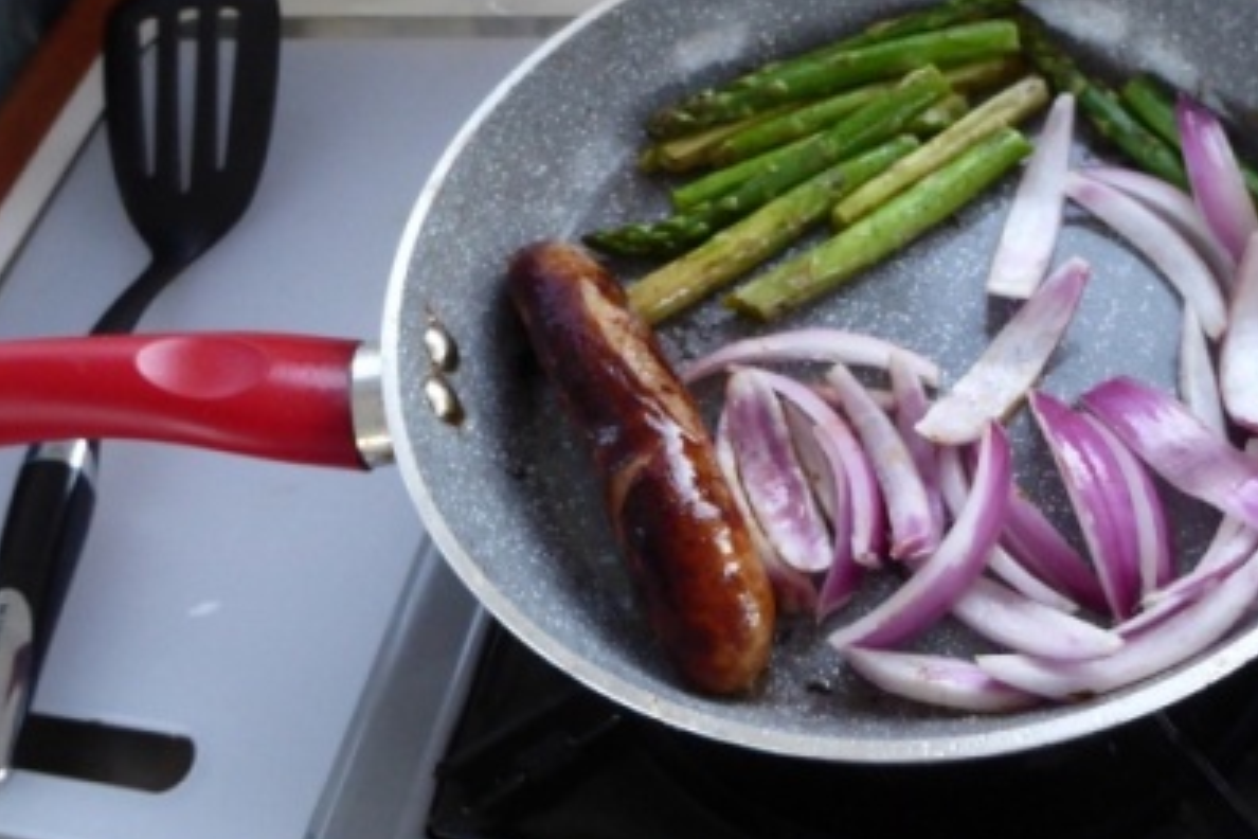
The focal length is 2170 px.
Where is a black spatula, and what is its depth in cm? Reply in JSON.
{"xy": [179, 217], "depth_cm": 67.6}
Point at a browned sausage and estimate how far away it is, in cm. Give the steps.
Pixel: (649, 468)
Opposite edges: (547, 243), (748, 688)
Size in pixels = sqrt((748 - 547)^2 + (688 - 243)^2) = 488 px
Actual size: about 11.6 cm
Depth = focal length * actual size / size in pixels = 2170 * 11.6 / 488 = 51.6 cm
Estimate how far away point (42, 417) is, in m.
0.513
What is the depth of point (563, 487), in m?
0.571
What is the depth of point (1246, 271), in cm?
56.3
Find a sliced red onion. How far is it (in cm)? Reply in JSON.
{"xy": [1145, 643], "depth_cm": 49.6}
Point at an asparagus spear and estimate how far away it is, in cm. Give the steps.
Pixel: (802, 122)
Opposite edges: (636, 163), (1024, 61)
Size in pixels = sqrt((1024 - 636)^2 + (163 - 61)^2) = 401 px
Actual size: about 11.5 cm
Depth = focal length * actual size / size in pixels = 2170 * 11.5 / 401 = 62.2 cm
